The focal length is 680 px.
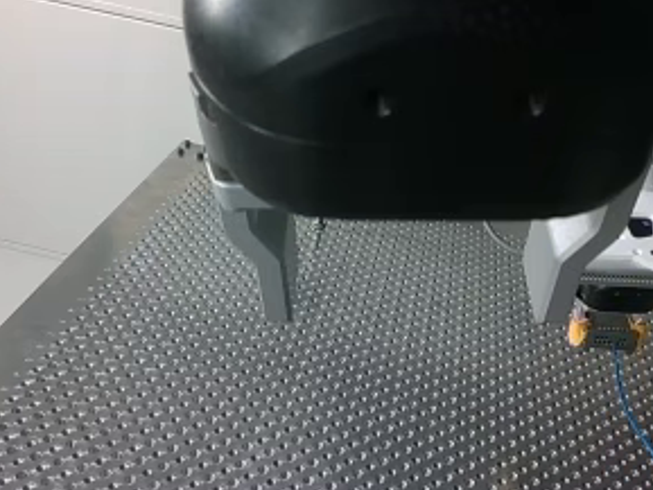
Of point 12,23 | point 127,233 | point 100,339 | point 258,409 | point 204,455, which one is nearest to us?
point 204,455

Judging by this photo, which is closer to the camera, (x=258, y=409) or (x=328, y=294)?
(x=258, y=409)

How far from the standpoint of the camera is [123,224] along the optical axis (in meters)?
0.874

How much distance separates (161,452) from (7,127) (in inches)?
53.62

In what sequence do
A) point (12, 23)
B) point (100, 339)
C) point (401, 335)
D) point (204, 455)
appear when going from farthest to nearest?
point (12, 23)
point (401, 335)
point (100, 339)
point (204, 455)

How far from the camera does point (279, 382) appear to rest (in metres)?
0.678

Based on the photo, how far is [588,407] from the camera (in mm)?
709

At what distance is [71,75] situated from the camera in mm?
1598

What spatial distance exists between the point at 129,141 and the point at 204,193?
768 mm

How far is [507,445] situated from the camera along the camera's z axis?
64.9 cm

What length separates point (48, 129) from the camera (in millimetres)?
1689

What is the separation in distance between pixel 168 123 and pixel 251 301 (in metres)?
0.942

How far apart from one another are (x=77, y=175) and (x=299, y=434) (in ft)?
4.293

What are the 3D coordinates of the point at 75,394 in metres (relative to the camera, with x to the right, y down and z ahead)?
(-0.226, 0.135, 0.632)

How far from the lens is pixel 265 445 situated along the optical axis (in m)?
0.610

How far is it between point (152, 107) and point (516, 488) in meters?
1.259

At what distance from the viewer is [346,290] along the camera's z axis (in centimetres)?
82.6

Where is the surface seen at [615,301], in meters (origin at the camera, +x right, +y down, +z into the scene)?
(0.250, 0.049, 0.580)

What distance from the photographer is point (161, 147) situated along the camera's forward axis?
1.651 meters

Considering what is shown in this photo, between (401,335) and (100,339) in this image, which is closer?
(100,339)

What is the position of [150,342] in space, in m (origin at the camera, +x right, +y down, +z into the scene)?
(-0.178, 0.099, 0.703)

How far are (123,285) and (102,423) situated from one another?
19.9 centimetres

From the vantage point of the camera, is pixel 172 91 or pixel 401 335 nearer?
pixel 401 335
